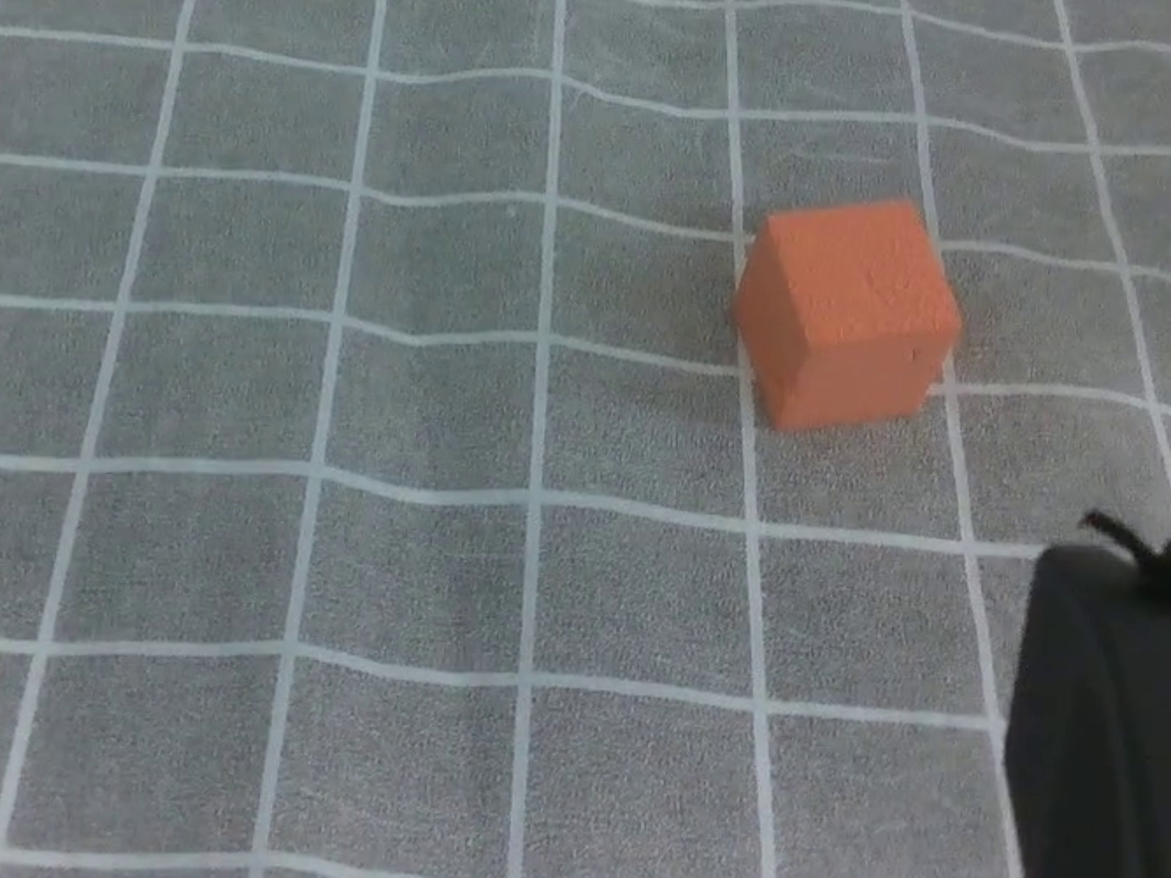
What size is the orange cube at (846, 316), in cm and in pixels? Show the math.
Physical size ~ 4.9 cm
Endpoints: (829, 207), (863, 420)
Size in pixels = sqrt((863 - 829)**2 + (420 - 207)**2) = 216 px
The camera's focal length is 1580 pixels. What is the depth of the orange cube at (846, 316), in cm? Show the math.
Depth = focal length * physical size / size in pixels = 1580 * 4.9 / 216 = 35.8 cm
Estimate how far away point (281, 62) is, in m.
0.404
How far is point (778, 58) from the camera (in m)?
0.425
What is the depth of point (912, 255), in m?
0.348
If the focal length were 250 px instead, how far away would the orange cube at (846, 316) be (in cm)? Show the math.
Depth = focal length * physical size / size in pixels = 250 * 4.9 / 216 = 5.7 cm
